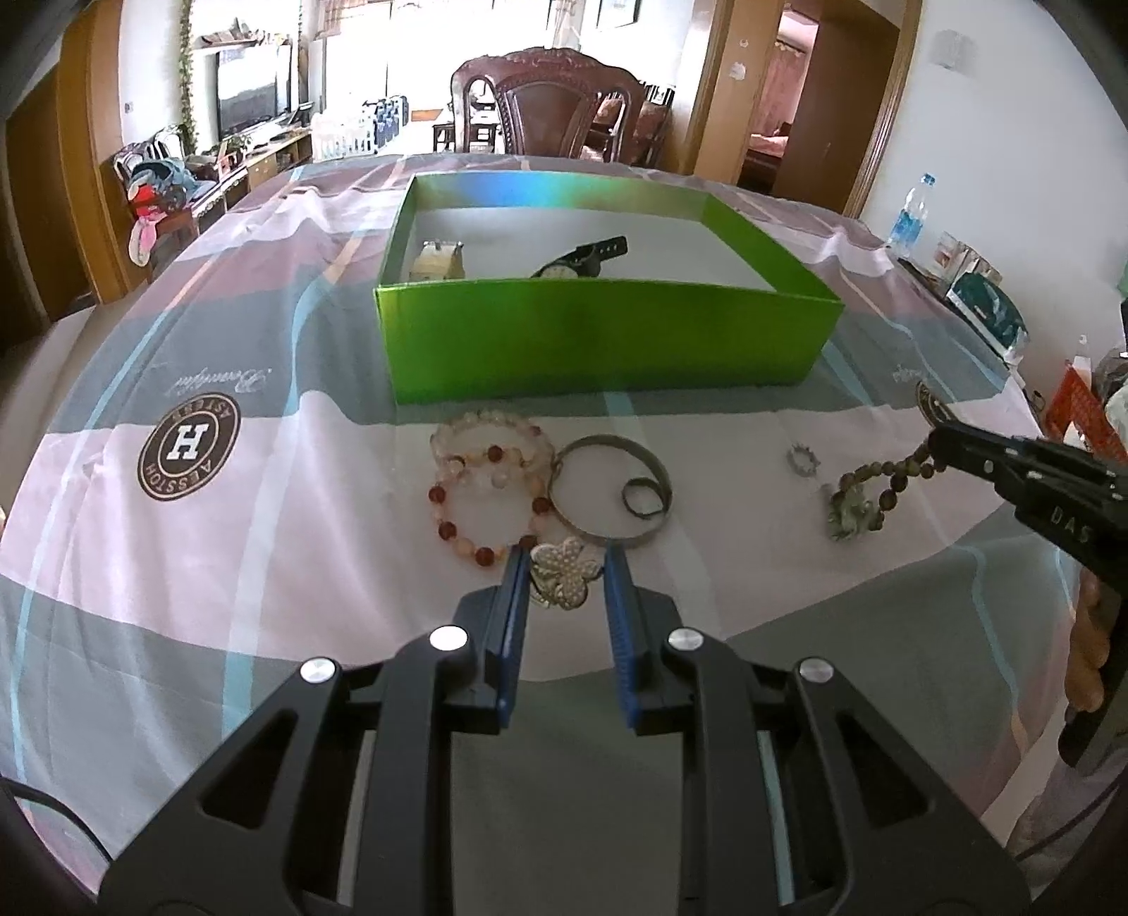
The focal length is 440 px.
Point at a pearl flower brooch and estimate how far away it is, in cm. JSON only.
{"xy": [564, 582], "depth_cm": 11.8}
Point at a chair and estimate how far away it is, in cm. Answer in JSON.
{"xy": [557, 106], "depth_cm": 77.8}
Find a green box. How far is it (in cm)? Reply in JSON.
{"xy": [607, 345], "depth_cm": 22.0}
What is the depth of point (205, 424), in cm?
19.5
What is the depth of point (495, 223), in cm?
33.6
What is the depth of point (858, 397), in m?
0.287
